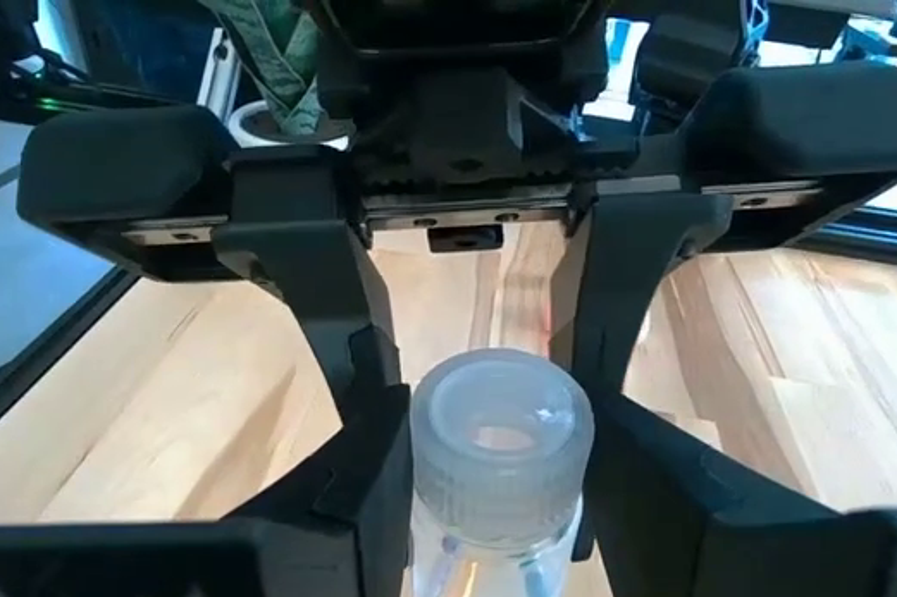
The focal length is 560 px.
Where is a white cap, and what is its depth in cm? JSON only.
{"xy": [500, 406], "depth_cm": 10.0}
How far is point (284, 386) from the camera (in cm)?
30.2
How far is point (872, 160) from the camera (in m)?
0.099
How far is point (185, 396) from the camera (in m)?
0.290
